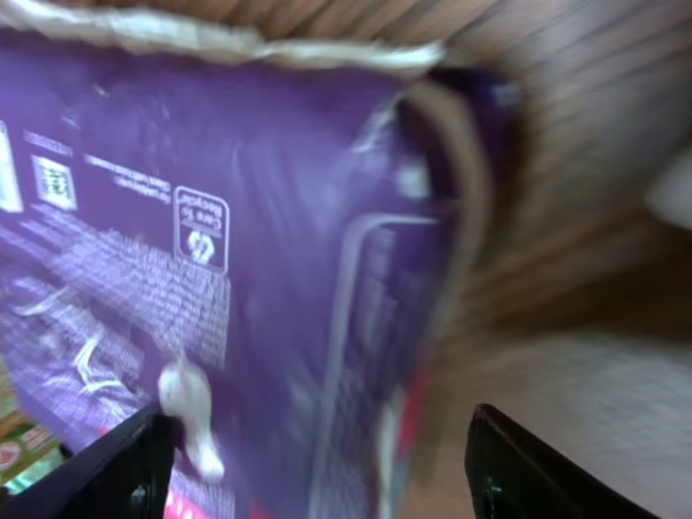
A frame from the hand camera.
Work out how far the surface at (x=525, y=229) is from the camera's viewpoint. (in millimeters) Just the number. 102
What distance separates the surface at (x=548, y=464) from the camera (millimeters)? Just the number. 69
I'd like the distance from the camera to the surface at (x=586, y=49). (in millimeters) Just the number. 84
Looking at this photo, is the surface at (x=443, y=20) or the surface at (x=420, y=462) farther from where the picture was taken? surface at (x=420, y=462)
